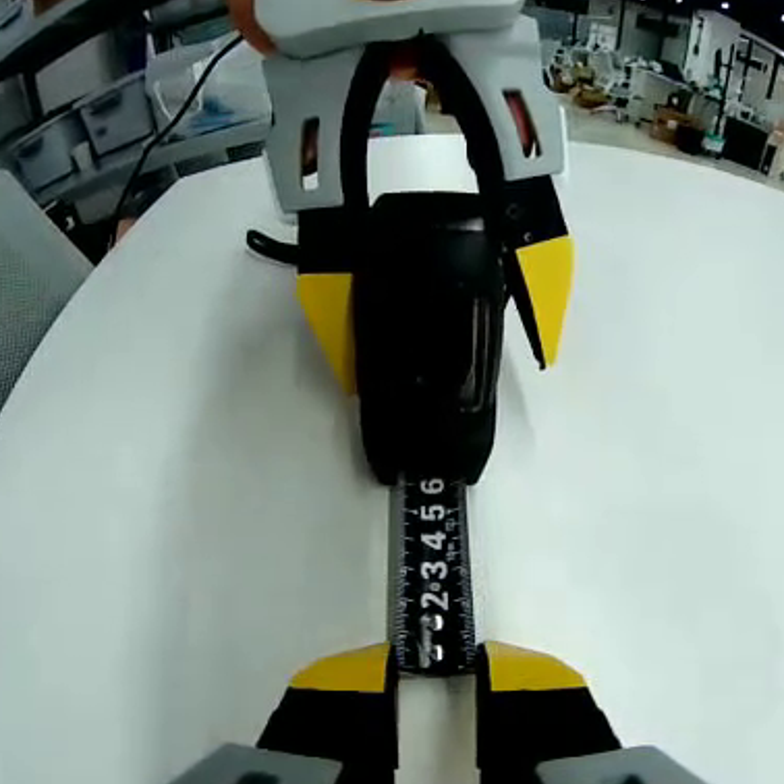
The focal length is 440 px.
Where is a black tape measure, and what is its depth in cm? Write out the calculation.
Position in the image: (430, 554)
Opposite edges: (393, 576), (469, 576)
Apparent size = 469 - 393 = 76 px
Real size ≈ 2.3 cm
Distance from the camera = focal length * real size / apparent size = 440 * 2.3 / 76 = 13.3 cm
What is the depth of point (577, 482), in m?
0.161
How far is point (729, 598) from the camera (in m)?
0.130
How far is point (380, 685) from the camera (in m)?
0.082
